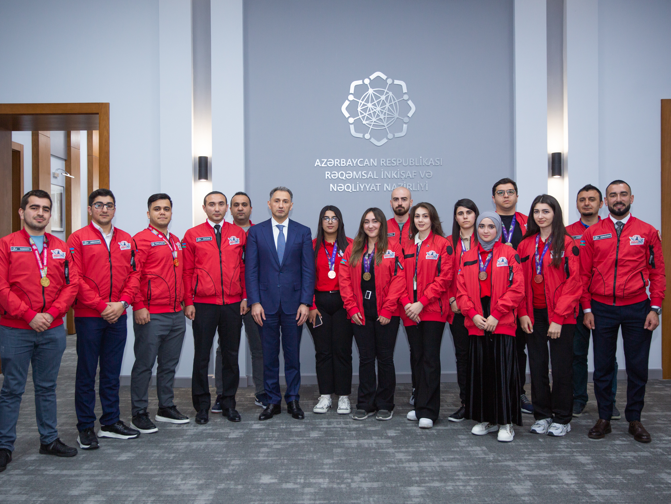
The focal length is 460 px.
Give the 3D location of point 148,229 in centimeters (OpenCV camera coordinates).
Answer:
(-137, -16, 334)

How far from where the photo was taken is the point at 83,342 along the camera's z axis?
9.85 ft

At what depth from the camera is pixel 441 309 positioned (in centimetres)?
333

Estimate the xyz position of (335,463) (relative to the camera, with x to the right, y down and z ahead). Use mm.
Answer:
(0, 1249, 2725)

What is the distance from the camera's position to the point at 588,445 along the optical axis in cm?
300

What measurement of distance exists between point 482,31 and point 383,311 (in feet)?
10.6

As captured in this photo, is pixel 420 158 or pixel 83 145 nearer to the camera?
pixel 420 158

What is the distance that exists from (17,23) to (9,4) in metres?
0.22

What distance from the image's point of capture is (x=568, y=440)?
3.10 metres

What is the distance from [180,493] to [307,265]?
1.78 m

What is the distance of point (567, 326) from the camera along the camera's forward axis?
312 centimetres

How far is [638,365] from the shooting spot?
3157mm

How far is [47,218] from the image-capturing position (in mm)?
2802

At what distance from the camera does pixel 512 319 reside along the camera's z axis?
301 cm

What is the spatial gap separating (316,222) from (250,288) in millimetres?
1388

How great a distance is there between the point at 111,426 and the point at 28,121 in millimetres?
3595

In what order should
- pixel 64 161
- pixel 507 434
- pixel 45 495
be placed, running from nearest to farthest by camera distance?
pixel 45 495 → pixel 507 434 → pixel 64 161

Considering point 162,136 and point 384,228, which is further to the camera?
point 162,136

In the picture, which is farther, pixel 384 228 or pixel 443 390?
pixel 443 390

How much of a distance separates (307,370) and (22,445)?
2476 millimetres

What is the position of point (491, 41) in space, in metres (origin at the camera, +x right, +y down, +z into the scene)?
(1.60, -2.16, 4.77)

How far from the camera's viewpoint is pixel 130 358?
4.65 meters

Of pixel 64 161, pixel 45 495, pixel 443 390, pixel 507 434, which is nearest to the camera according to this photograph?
pixel 45 495
